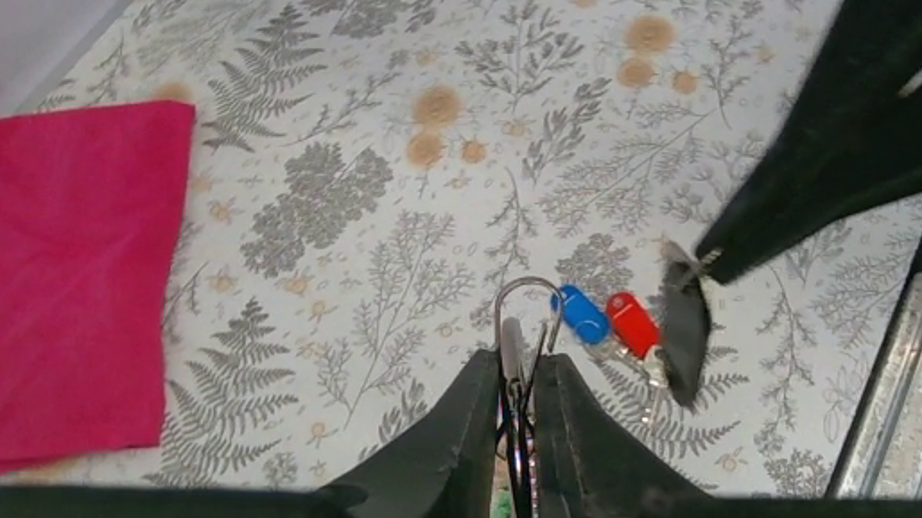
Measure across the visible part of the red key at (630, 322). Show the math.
Physical size ~ 4.2 cm
Opposite edges: (610, 298), (651, 347)
Size in the image = sqrt((651 - 610)**2 + (347 - 298)**2) = 64 px
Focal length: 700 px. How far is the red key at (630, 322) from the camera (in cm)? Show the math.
Depth = focal length * physical size / size in the image = 700 * 4.2 / 64 = 45.9 cm
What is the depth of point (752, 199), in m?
0.142
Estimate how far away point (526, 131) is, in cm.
54.1
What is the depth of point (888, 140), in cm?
11.7
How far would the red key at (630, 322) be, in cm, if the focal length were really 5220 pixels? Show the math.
Depth = focal length * physical size / size in the image = 5220 * 4.2 / 64 = 342.6 cm
